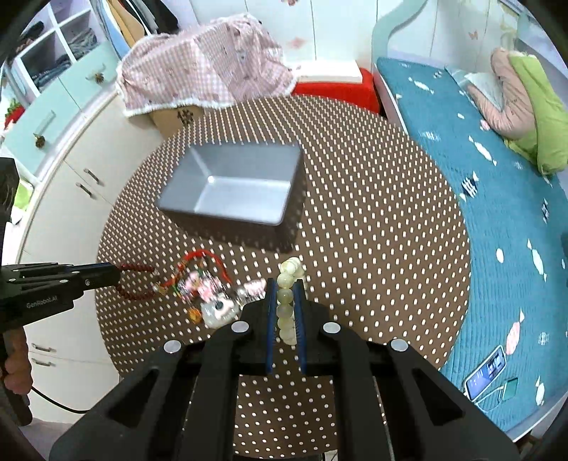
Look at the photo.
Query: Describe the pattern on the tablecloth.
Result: It is brown with a regular pattern of small white dots.
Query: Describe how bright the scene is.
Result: Bright and well lit
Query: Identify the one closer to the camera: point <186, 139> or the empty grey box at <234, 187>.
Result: empty grey box at <234, 187>
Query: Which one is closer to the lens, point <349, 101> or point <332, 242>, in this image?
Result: point <332, 242>
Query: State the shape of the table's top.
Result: Round or oval
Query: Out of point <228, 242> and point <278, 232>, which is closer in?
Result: point <278, 232>
